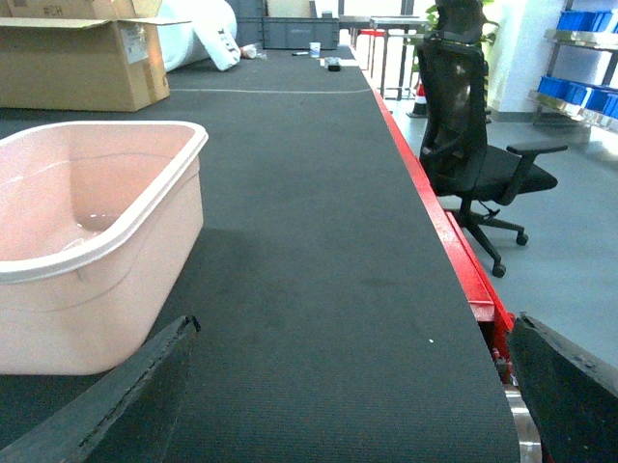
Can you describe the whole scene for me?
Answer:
A long dark table with a red edge stretches away from the camera, with a pale pinkish container on the left and an open cardboard box behind it. Farther back are a large white roll and some small items, while an office chair and shelves of blue bins are off to the right. Two dark gripper fingers show at the bottom corners of the view.
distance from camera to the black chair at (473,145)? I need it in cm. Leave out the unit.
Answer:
164.4
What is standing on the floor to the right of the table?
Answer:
It is a black office chair with armrests.
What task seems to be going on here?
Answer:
The gripper is open and empty over the work surface, perhaps about to handle something, but the exact task isn't clear.
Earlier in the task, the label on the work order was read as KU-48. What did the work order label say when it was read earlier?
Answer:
The work order label said KU-48.
